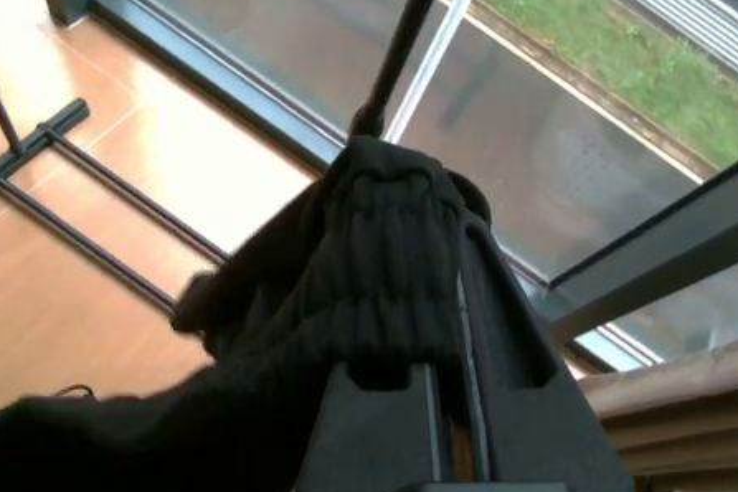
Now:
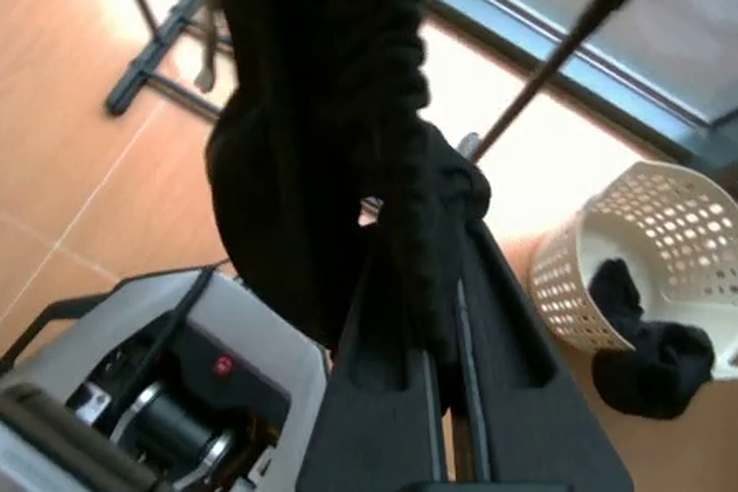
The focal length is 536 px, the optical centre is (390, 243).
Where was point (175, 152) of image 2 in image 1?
[7, 260]
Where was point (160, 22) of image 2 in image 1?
[23, 135]
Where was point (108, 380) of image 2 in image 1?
out of view
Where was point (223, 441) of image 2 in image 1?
out of view
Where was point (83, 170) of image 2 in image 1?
out of view
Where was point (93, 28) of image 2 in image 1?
out of view
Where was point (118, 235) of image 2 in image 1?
out of view
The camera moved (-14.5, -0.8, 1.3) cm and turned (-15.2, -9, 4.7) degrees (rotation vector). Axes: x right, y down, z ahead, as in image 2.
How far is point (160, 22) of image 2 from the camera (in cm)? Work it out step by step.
Match in image 1: (23, 135)
Lens distortion: small
Corrected for the turn = (23, 135) rotated by (15.2, 9, -4.7) degrees = (99, 21)
Disparity in x = 99 − 160 = -61 px
Pixels from centre = 99 − 390 = -291 px
Depth = (focal length × move right − pixels from centre × move ahead) / disparity = (536 × (-14.5) − (-291) × 1.3) / (-61) = (-7772 − (-378.3)) / (-61) = -7393.7 / (-61) = 121.2 cm
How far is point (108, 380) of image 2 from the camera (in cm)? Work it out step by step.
Match in image 1: out of view, so can't triangulate
Depth by eye ≈ 87.3 cm
